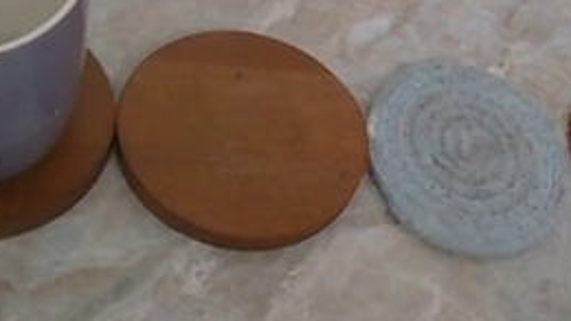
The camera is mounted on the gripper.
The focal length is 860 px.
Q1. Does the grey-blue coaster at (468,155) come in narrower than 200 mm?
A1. yes

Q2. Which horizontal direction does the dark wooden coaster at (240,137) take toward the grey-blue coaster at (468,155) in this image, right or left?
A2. right

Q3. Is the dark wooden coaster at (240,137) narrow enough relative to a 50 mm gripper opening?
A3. no

